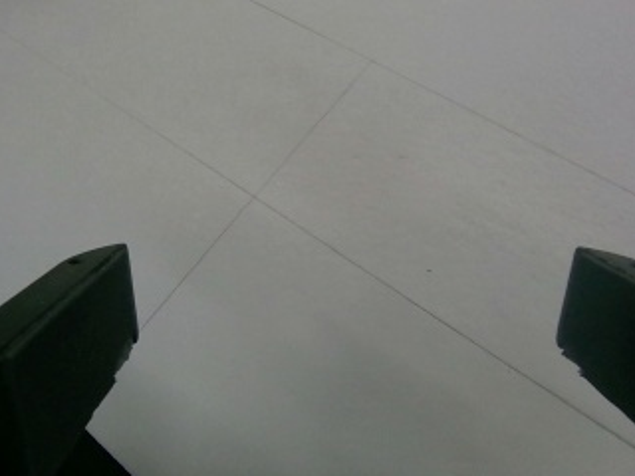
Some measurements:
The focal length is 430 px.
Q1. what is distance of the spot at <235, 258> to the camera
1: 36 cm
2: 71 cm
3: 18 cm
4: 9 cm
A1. 3

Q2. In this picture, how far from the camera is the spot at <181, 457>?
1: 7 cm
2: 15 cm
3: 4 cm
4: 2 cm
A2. 2

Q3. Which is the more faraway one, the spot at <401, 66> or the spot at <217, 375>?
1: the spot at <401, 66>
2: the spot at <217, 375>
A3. 1

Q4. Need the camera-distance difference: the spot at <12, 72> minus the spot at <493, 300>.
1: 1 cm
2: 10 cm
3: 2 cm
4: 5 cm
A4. 4

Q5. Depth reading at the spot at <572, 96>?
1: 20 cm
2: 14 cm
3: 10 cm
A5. 1

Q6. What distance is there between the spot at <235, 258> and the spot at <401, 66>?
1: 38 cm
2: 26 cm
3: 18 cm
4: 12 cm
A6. 4

